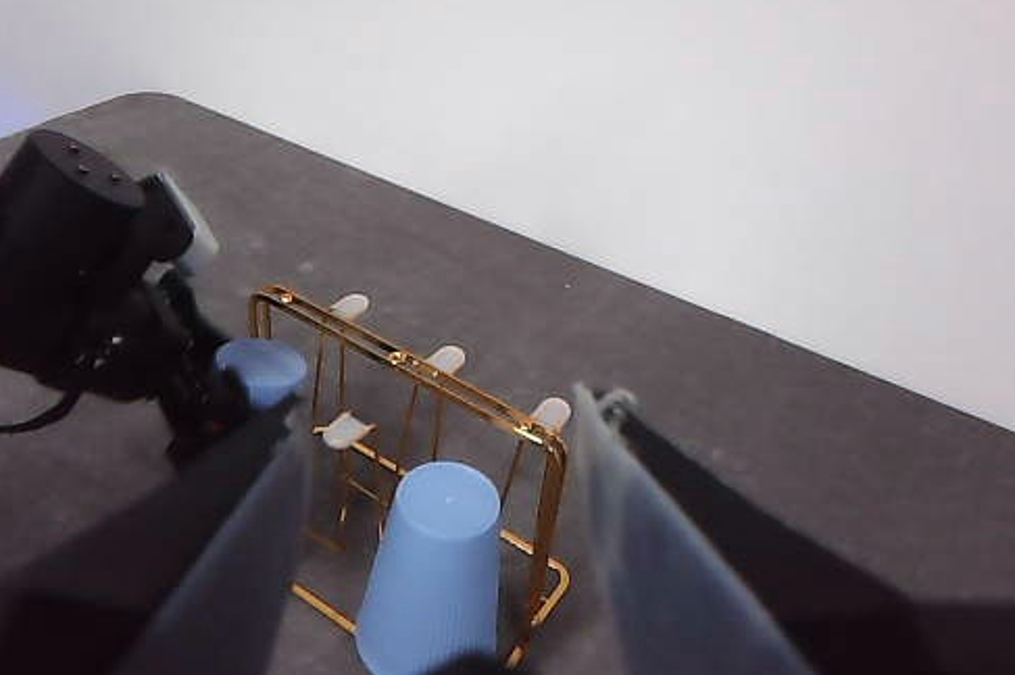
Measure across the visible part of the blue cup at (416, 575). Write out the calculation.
Actual size ≈ 6.8 cm
Edge pixels: (372, 573), (499, 581)
Size in the image = sqrt((499 - 372)^2 + (581 - 573)^2) = 127 px
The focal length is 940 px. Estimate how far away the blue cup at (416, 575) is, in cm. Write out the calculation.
Distance from the camera = focal length * actual size / size in the image = 940 * 6.8 / 127 = 50.3 cm
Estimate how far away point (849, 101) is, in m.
0.774
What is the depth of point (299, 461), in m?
0.117
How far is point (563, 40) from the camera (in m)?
0.881
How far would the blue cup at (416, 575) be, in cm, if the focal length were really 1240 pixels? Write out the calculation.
Distance from the camera = focal length * actual size / size in the image = 1240 * 6.8 / 127 = 66.4 cm
